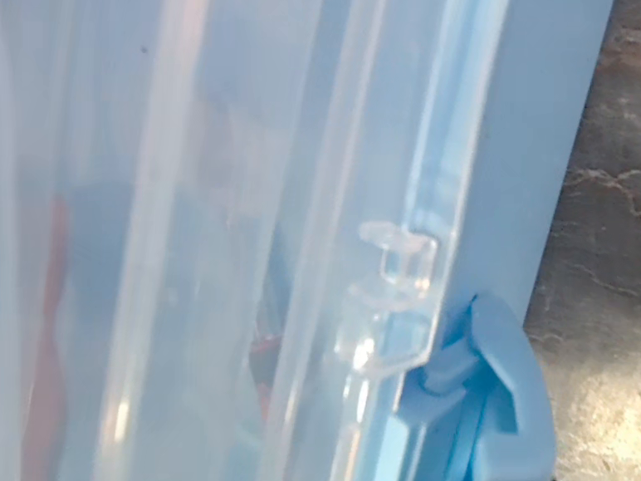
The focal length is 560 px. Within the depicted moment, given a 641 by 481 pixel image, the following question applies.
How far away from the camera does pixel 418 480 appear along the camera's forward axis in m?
0.09

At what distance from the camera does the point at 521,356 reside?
9.7 cm

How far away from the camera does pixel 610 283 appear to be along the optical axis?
130mm

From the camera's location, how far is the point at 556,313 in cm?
14.2

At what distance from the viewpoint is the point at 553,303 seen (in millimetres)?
142
